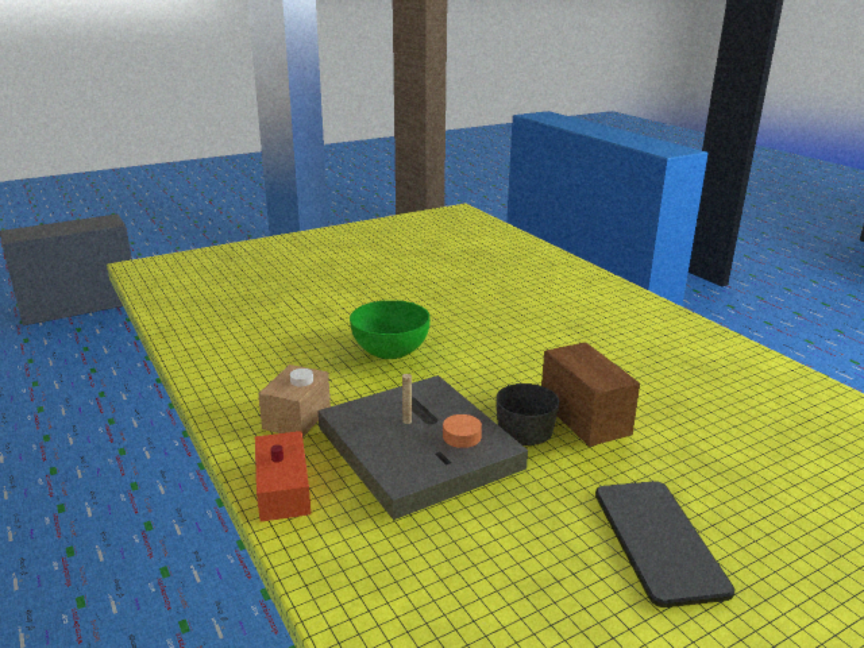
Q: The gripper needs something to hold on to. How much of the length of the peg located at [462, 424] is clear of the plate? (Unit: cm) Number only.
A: 1.5
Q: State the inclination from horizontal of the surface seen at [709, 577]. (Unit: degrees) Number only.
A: 0
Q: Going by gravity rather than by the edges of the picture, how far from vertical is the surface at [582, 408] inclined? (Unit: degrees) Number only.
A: 0
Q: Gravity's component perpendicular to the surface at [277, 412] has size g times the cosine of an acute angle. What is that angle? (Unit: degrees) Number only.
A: 90
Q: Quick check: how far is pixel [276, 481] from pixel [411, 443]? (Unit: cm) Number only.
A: 14.7
